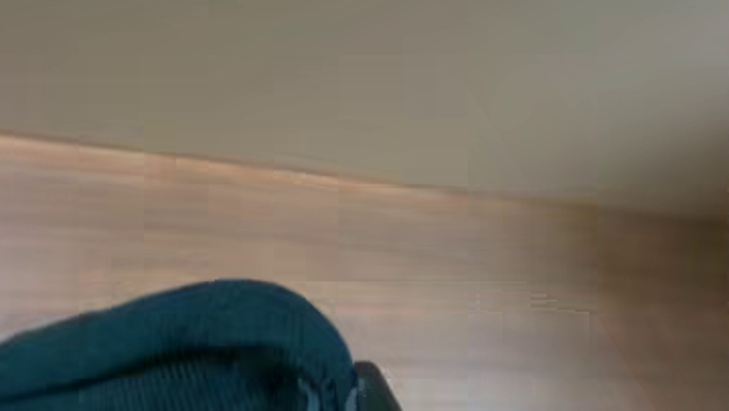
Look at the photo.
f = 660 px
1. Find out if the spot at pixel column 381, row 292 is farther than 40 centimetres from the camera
Yes
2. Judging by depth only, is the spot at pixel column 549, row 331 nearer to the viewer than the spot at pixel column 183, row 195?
No
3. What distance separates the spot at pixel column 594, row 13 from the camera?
Close to 60.0 centimetres.
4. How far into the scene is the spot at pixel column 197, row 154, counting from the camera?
72.7 centimetres or so.
